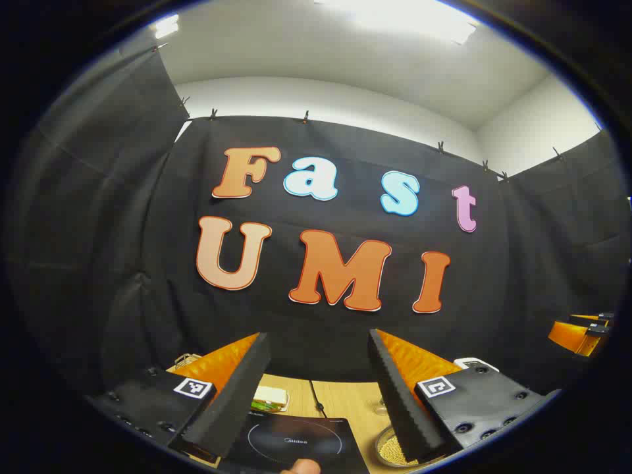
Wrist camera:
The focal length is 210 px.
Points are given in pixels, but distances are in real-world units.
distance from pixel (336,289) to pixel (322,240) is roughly 0.224 m
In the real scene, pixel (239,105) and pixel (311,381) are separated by 3.044 m, point to point.
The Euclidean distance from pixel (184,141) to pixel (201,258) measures 0.782 m.
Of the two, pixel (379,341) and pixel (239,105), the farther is pixel (239,105).
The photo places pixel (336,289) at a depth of 0.773 m.
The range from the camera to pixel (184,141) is 0.906 m.
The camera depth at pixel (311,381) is 0.649 m.
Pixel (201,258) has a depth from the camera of 0.776 m.
